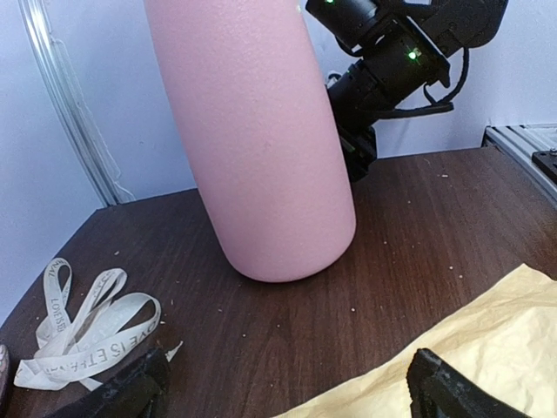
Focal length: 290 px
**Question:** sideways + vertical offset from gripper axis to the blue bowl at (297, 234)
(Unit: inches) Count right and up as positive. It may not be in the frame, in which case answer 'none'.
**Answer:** none

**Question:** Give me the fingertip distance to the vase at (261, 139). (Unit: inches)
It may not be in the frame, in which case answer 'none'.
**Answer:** 5.0

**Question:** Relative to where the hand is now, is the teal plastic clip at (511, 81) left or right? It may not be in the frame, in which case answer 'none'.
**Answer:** none

